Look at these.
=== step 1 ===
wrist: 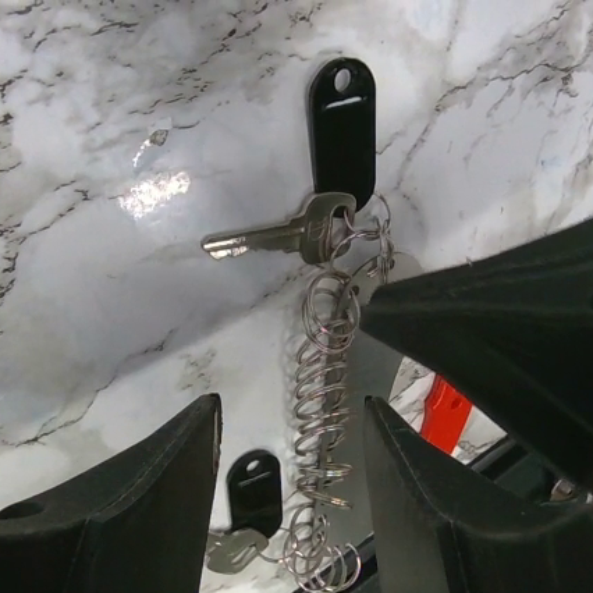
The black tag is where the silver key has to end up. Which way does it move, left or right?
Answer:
right
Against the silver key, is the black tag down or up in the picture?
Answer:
up
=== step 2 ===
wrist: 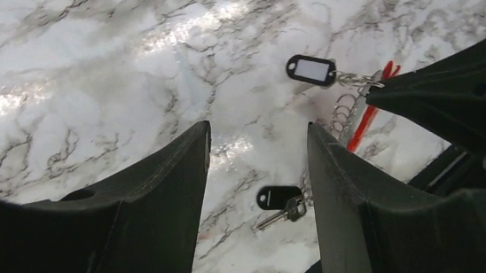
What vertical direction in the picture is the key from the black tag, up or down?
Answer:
down
